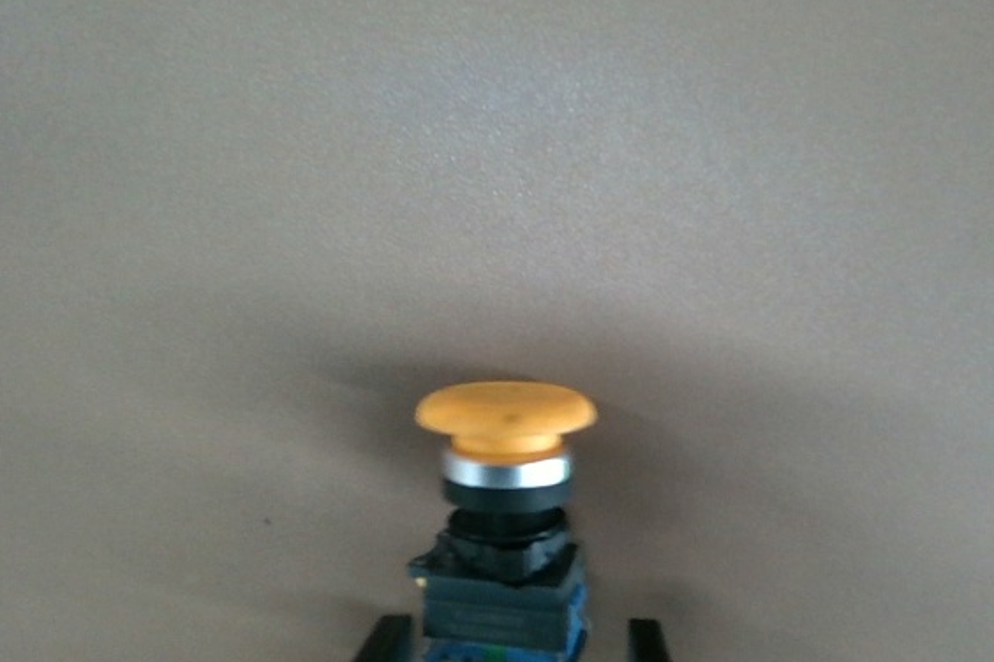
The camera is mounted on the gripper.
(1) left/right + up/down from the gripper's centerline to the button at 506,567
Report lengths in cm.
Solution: Slide 0.3 cm left and 2.7 cm up.
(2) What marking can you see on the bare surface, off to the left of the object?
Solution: A small dark speck
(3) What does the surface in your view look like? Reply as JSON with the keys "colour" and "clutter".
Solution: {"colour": "greyish beige", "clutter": "mostly bare"}
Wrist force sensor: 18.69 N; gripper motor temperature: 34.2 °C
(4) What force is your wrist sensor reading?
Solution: 18.69 N
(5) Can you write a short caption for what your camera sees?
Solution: A push button with an orange mushroom-shaped cap sits in front of a plain greyish surface.
